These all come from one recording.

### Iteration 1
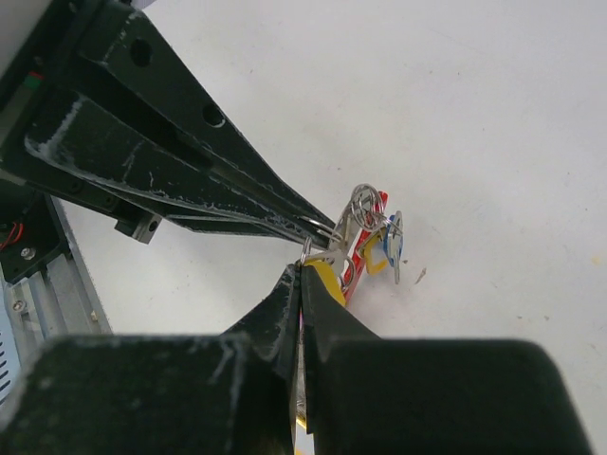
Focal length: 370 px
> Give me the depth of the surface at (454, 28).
The surface at (454, 28) sits about 0.397 metres away.

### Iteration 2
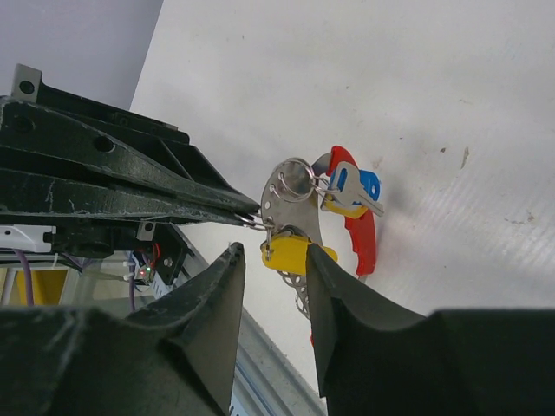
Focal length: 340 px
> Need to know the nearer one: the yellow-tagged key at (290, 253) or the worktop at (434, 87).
The yellow-tagged key is nearer the lens.
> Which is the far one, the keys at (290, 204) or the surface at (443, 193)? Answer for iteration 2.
The surface at (443, 193), by depth.

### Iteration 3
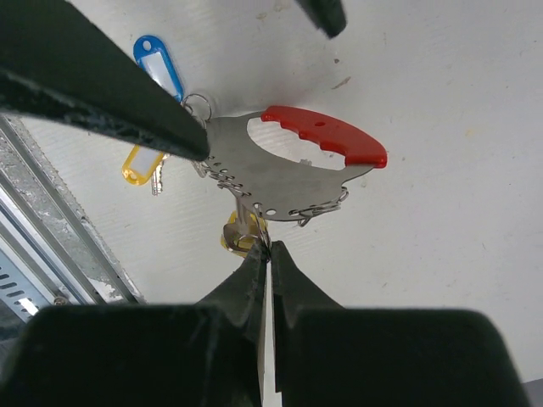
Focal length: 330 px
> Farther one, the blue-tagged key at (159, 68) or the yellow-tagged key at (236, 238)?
The blue-tagged key lies farther out.
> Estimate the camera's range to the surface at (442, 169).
I'd estimate 0.288 metres.
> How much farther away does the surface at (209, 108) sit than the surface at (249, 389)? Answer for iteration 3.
Just about 0.181 metres.
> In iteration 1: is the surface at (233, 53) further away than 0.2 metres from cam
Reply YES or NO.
YES.
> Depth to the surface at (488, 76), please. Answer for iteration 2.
Estimated at 0.230 metres.
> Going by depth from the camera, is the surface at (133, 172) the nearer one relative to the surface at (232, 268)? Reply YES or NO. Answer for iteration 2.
NO.
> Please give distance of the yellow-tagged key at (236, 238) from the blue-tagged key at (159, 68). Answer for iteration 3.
That's roughly 0.148 metres.
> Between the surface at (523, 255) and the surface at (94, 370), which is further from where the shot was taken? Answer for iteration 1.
The more distant is the surface at (523, 255).
